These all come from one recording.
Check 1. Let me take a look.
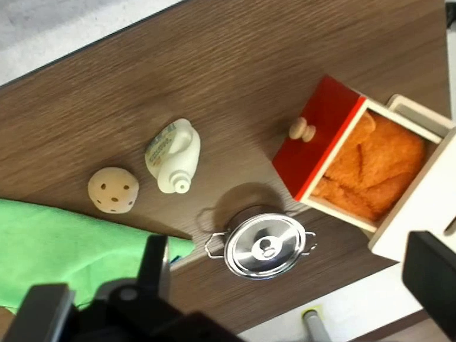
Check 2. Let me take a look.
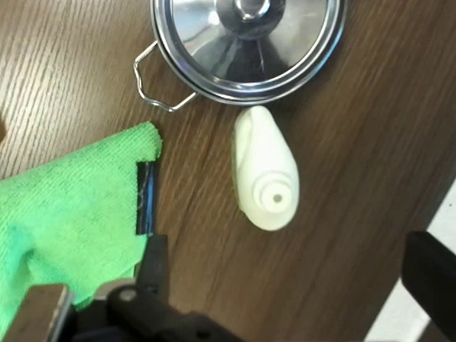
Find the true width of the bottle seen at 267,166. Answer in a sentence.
My estimate is 3.4 centimeters.
